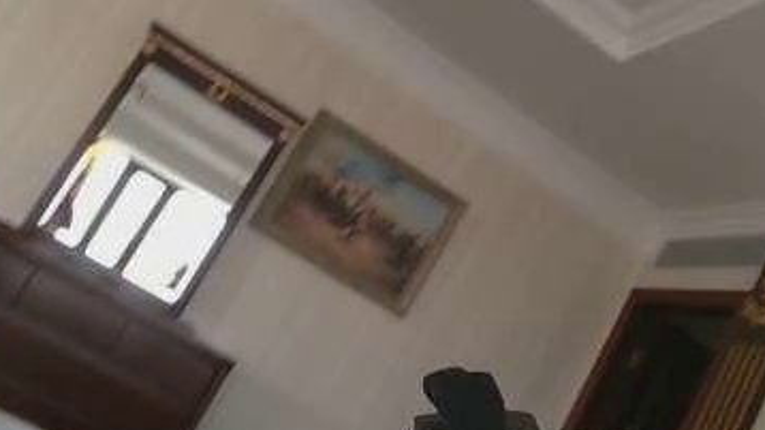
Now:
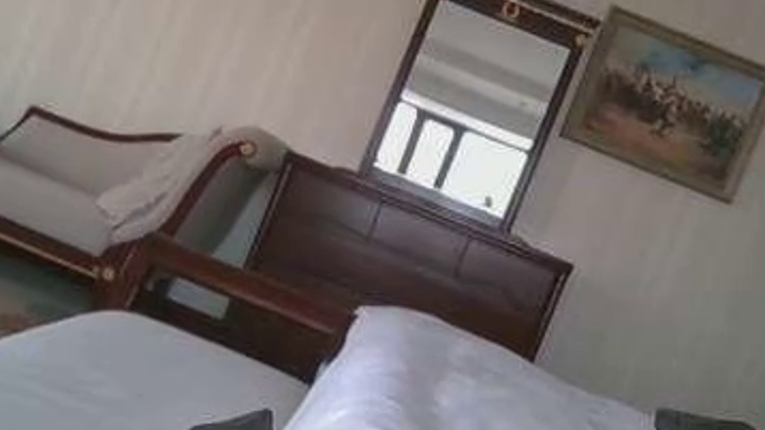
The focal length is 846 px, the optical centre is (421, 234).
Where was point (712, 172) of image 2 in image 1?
[390, 284]
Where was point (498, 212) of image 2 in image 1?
[173, 295]
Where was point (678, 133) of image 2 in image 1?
[364, 242]
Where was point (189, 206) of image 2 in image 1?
out of view
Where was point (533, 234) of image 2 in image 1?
[206, 320]
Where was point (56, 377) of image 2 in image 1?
out of view
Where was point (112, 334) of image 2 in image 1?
out of view
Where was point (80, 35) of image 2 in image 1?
out of view
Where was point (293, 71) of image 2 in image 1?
out of view
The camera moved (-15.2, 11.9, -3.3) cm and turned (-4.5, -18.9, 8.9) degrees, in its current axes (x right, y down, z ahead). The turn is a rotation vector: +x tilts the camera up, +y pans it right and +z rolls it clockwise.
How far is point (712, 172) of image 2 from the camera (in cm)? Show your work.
Match in image 1: (390, 284)
Lens distortion: small
With the camera's turn undone = (390, 284) rotated by (4.5, 18.9, -8.9) degrees = (679, 200)
Disparity in x = 679 - 712 = -33 px
Pixels from centre = 679 - 421 = 258 px
Depth = (focal length * move right - pixels from centre * move ahead) / disparity = (846 * (-15.2) - 258 * (-3.3)) / (-33) = (-12859.2 - (-851.4)) / (-33) = -12007.8 / (-33) = 363.9 cm
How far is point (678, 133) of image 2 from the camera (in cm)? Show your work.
Match in image 1: (364, 242)
Lens distortion: small
With the camera's turn undone = (364, 242) rotated by (4.5, 18.9, -8.9) degrees = (644, 161)
Disparity in x = 644 - 678 = -34 px
Pixels from centre = 644 - 421 = 223 px
Depth = (focal length * move right - pixels from centre * move ahead) / disparity = (846 * (-15.2) - 223 * (-3.3)) / (-34) = (-12859.2 - (-735.9)) / (-34) = -12123.3 / (-34) = 356.6 cm
